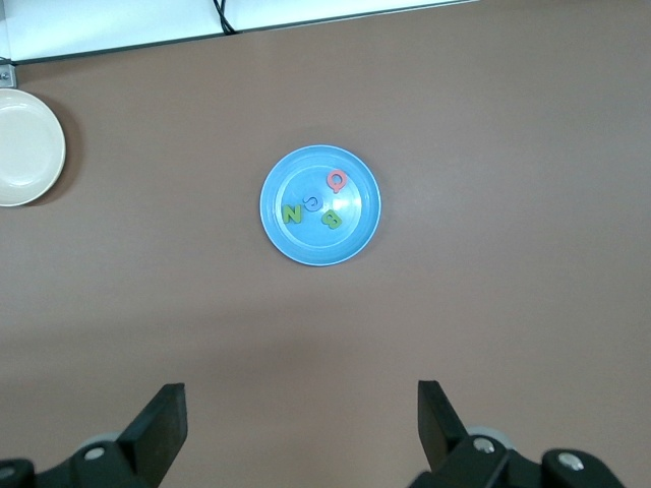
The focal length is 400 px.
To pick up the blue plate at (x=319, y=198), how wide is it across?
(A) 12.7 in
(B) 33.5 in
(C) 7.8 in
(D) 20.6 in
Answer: C
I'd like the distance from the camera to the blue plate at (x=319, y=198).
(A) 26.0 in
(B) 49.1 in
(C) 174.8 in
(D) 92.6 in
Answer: A
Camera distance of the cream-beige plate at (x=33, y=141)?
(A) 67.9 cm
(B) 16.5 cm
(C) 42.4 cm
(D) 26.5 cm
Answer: A
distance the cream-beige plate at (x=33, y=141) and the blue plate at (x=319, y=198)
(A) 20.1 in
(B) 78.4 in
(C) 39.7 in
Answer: A
